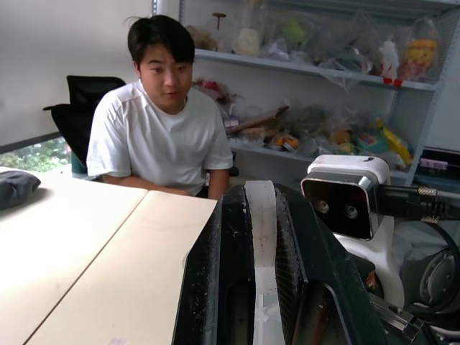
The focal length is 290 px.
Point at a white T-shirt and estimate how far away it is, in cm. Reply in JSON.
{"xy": [152, 145], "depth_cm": 92.8}
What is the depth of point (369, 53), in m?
1.469
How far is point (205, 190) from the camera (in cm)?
115.1
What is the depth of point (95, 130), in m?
0.884
